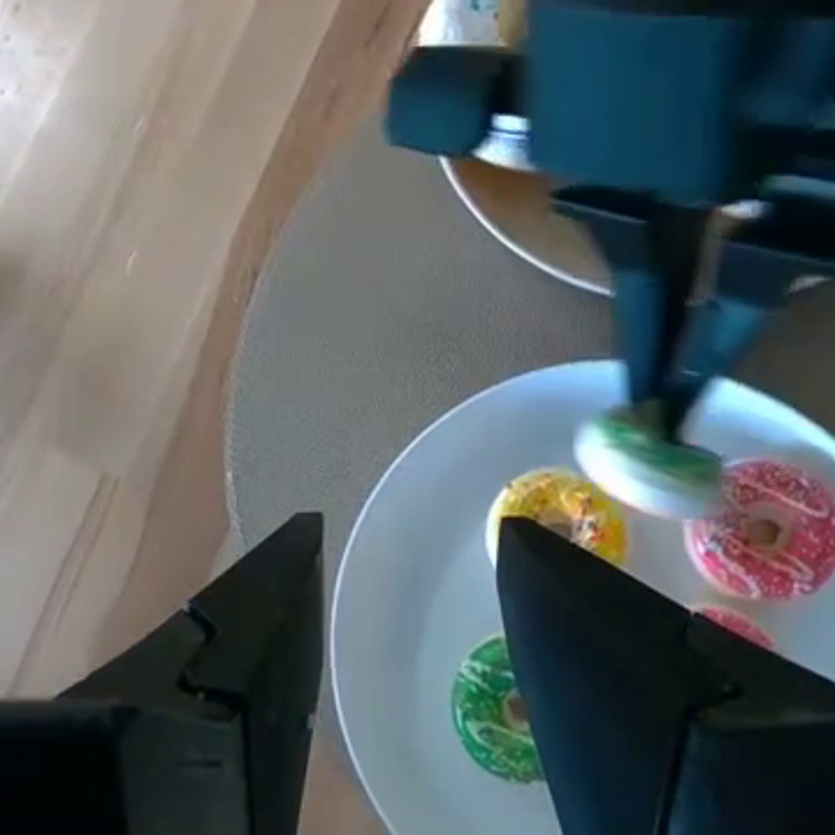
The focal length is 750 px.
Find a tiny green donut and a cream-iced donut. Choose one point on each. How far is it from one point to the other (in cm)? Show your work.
Tiny green donut: pixel (492, 722), depth ≈ 25.4 cm
Cream-iced donut: pixel (553, 497), depth ≈ 26.7 cm
Offset in the image plane ≈ 7.9 cm
Depth offset = 26.7 - 25.4 = 1.3 cm
Straight-line distance = √(offset in the image plane² + depth offset²) = √(7.9² + 1.3²) = 8.0 cm
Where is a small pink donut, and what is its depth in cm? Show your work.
Pixel: (764, 548)
Edges: (727, 592), (813, 477)
Size in the image = √((813 - 727)² + (592 - 477)²) = 144 px
Real size ≈ 4.9 cm
Distance from the camera = focal length · real size / size in the image = 750 · 4.9 / 144 = 25.5 cm
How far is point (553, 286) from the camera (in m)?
0.304
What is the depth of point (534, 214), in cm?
29.2
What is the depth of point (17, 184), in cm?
38.6
